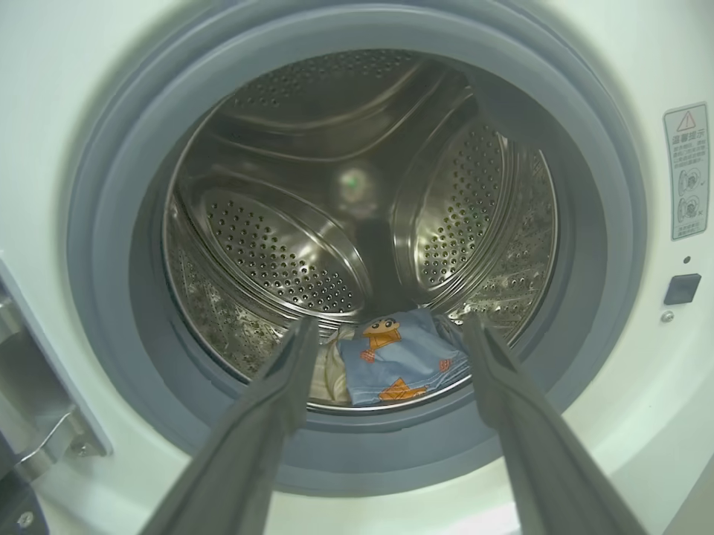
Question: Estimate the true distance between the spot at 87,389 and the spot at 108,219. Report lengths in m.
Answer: roughly 0.10m

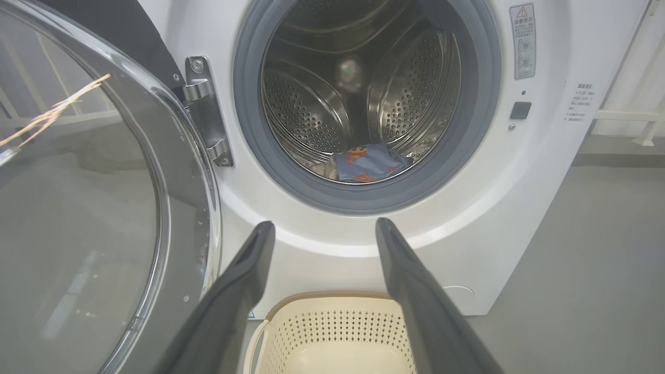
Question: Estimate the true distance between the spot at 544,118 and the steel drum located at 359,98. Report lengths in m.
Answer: roughly 0.41m

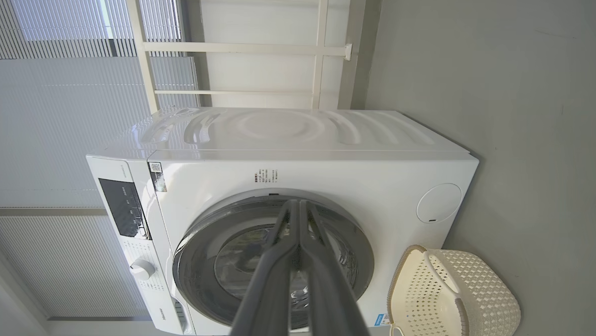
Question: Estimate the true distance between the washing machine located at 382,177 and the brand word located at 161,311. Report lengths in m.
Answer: roughly 0.71m

